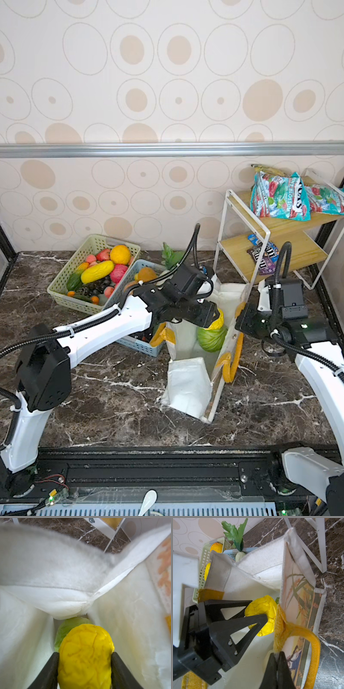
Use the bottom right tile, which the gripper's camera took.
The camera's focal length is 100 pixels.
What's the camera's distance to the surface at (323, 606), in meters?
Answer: 0.236 meters
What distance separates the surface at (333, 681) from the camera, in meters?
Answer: 0.207 meters
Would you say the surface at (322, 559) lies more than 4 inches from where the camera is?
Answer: yep
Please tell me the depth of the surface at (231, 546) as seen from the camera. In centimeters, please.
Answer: 48.0 centimeters
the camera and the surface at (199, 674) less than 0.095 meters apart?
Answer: nope
